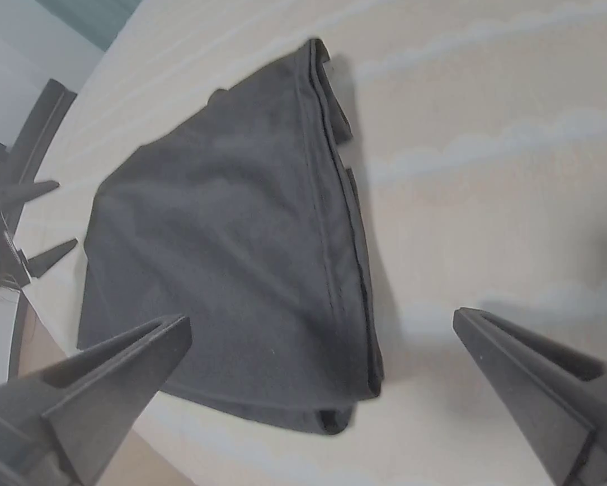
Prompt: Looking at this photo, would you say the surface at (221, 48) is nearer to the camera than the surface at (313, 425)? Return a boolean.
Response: False

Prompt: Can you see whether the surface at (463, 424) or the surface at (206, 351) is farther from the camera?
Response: The surface at (206, 351).

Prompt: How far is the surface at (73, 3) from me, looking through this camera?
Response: Around 1307 mm.

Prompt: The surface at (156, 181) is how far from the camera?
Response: Around 233 mm.

